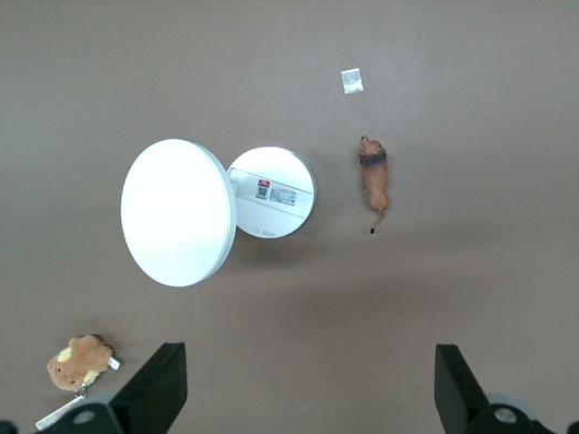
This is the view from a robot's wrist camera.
Q: how far r the fingers from the lion statue located at [375, 174]
A: The lion statue located at [375, 174] lies roughly 36.0cm from the fingertips.
